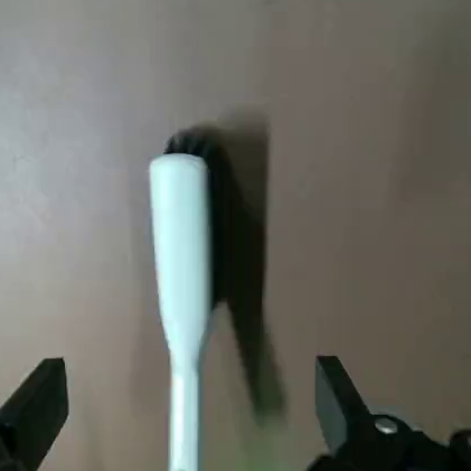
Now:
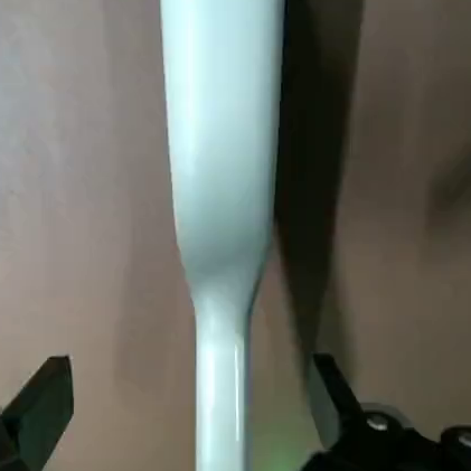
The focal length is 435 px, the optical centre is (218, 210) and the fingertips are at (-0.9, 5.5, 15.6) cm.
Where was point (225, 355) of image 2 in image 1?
[187, 384]
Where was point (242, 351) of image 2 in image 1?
[196, 382]
